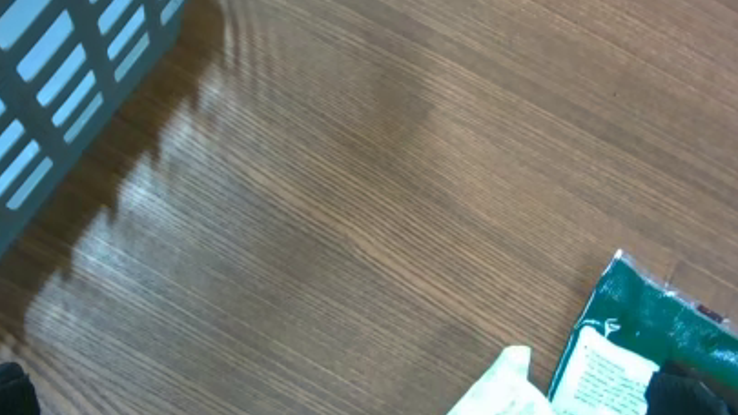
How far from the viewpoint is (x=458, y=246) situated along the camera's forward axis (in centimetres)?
32.5

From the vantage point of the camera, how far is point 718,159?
0.368 meters

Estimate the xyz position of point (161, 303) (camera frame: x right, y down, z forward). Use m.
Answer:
(-0.104, 0.048, 0.292)

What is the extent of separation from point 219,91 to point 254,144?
0.123 ft

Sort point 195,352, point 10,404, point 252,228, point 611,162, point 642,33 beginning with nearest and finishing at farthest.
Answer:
point 10,404 → point 195,352 → point 252,228 → point 611,162 → point 642,33

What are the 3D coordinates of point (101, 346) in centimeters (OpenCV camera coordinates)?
(-13.0, 6.7, 28.3)

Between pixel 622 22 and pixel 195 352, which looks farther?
pixel 622 22

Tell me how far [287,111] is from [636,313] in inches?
8.66

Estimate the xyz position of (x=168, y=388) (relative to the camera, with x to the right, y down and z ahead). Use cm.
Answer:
(-9.7, 8.7, 28.3)

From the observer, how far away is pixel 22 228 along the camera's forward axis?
276 millimetres

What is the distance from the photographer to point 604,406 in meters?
0.311

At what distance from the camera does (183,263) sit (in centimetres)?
29.9

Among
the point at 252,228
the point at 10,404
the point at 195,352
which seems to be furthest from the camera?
the point at 252,228

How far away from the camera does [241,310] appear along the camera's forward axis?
0.977 ft

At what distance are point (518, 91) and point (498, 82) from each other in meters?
0.013

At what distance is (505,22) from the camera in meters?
0.372

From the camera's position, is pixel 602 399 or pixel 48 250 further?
pixel 602 399

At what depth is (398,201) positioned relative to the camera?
32.7cm

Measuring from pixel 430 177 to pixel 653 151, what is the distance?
0.141 meters

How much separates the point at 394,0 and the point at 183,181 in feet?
0.558

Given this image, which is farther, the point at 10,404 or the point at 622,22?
the point at 622,22

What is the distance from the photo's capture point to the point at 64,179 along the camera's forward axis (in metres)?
0.300

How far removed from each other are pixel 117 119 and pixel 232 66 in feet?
0.229
